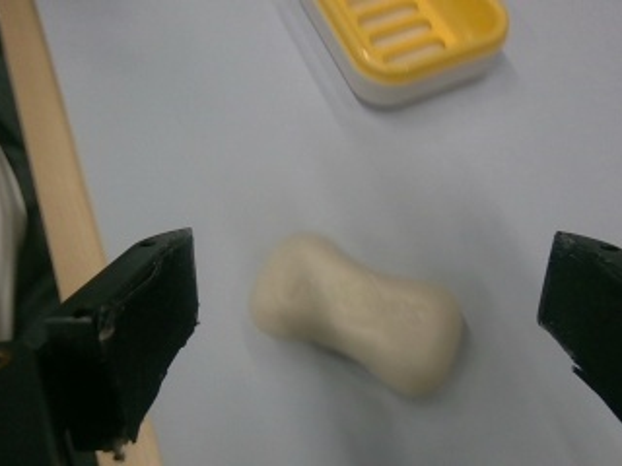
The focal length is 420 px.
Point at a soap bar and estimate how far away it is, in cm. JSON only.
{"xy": [381, 317], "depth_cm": 17.4}
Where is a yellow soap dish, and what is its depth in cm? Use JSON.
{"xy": [407, 45], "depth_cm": 25.6}
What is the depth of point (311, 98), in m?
0.255
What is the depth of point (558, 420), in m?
0.192
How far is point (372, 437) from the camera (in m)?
0.187
